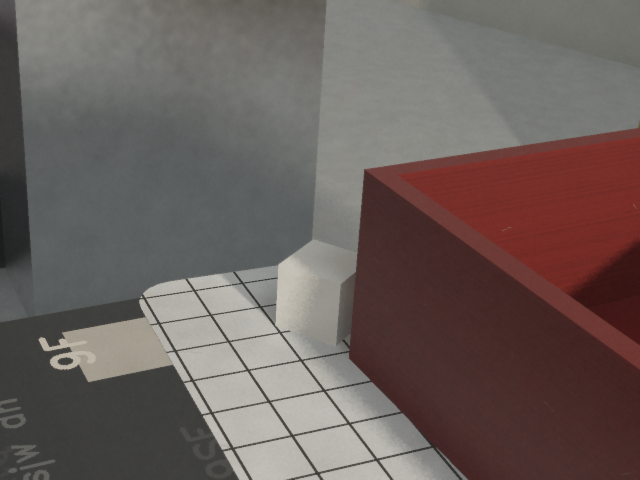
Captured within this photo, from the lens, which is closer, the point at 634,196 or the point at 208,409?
the point at 208,409

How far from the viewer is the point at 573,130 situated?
3321mm

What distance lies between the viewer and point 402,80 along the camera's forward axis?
12.033 ft

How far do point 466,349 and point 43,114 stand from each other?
1.694m

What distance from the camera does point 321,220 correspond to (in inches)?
103.95

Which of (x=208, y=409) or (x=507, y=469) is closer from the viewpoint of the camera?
(x=507, y=469)

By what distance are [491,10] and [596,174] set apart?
404.6 centimetres

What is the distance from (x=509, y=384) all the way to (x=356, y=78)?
339.1cm

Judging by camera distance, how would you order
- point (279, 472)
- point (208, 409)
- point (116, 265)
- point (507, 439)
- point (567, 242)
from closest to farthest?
1. point (507, 439)
2. point (279, 472)
3. point (208, 409)
4. point (567, 242)
5. point (116, 265)

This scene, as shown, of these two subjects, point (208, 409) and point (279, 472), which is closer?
point (279, 472)

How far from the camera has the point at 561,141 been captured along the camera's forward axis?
1.337 ft

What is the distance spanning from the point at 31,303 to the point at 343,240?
0.762 meters

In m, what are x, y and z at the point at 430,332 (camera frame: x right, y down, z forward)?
(0.035, 0.029, 0.351)

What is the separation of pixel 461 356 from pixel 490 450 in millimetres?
29

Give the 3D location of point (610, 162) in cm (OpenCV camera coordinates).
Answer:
(10.9, -2.9, 41.5)

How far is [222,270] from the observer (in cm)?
223.0

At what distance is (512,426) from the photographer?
1.046 feet

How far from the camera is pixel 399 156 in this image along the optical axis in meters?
3.046

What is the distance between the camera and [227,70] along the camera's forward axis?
2047mm

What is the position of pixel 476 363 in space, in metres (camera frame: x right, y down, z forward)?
(0.047, 0.037, 0.330)

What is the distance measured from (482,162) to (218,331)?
0.386ft

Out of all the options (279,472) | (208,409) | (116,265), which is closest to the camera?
(279,472)

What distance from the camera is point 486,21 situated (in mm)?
4355
